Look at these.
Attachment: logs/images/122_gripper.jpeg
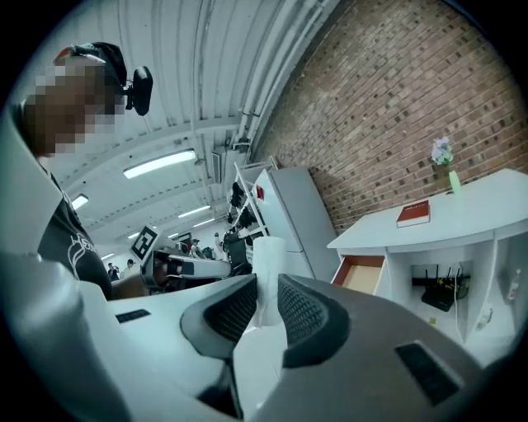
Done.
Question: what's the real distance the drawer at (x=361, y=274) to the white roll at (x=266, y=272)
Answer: 0.95 m

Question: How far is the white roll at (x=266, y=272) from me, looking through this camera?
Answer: 0.10 m

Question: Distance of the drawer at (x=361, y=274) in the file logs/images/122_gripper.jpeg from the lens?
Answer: 0.67 m

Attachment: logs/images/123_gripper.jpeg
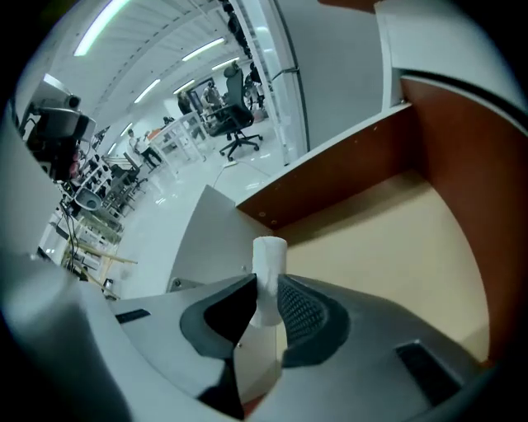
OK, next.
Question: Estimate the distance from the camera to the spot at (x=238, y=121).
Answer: 1.27 m

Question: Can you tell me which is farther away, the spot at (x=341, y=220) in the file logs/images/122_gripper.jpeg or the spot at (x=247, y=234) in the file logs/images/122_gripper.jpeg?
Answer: the spot at (x=247, y=234) in the file logs/images/122_gripper.jpeg

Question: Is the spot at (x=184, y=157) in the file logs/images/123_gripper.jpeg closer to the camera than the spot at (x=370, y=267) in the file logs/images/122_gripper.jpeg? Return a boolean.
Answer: false

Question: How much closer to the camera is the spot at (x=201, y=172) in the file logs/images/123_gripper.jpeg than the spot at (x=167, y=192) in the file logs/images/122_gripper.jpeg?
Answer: 1.44 m

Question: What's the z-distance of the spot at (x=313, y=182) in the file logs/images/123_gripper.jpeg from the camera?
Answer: 0.17 m

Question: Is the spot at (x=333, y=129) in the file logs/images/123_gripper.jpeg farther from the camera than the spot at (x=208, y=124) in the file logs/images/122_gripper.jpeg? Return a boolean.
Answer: false

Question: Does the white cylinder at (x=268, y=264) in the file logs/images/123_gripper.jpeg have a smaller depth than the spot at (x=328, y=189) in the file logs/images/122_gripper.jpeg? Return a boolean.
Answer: true

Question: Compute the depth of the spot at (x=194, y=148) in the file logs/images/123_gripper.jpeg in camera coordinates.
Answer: 1.77 m

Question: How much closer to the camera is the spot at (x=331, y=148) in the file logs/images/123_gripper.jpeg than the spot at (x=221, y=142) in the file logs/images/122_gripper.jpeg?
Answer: 2.38 m

